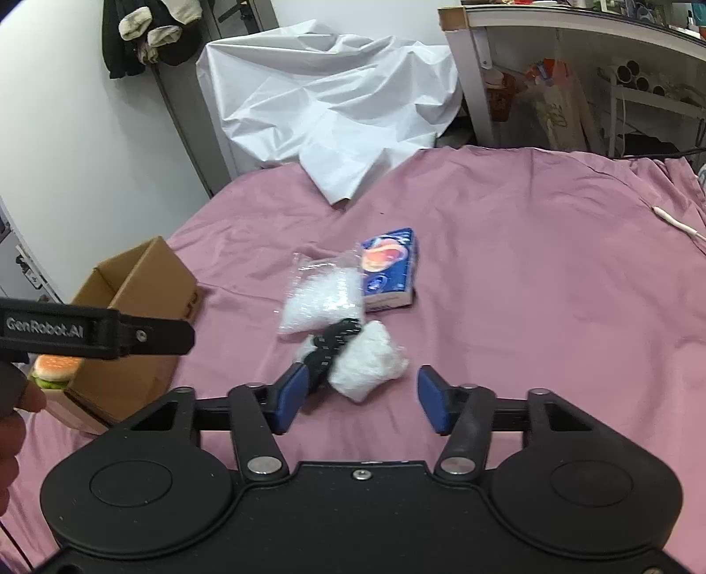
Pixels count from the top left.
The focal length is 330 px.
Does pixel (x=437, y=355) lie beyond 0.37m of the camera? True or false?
false
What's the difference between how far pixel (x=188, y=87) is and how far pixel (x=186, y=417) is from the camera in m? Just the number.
1.073
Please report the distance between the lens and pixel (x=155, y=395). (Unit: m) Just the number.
0.255
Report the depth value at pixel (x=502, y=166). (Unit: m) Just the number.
0.377
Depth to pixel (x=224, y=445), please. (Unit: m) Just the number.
0.210
